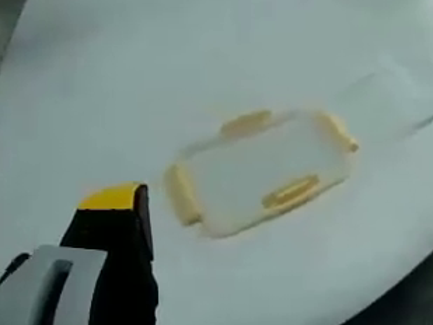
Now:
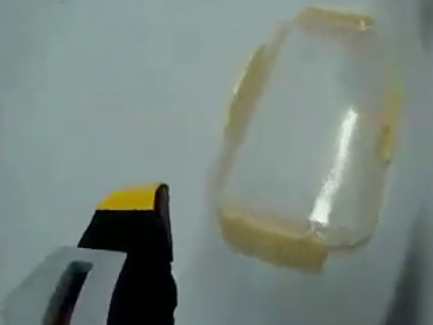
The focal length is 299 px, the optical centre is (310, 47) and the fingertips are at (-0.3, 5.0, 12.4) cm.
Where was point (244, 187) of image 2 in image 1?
[197, 166]
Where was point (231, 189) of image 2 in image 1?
[190, 162]
